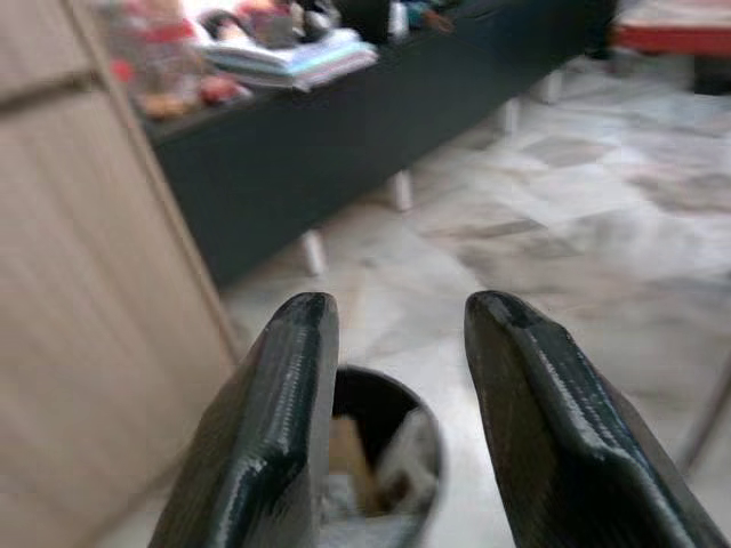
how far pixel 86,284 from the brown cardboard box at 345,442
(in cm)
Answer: About 39 cm
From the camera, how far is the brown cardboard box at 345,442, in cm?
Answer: About 62 cm
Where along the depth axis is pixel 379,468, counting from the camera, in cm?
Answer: About 67 cm
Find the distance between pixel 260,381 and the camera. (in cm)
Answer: About 6 cm
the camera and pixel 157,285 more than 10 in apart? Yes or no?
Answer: Yes
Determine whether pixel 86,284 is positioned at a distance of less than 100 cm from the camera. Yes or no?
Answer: Yes
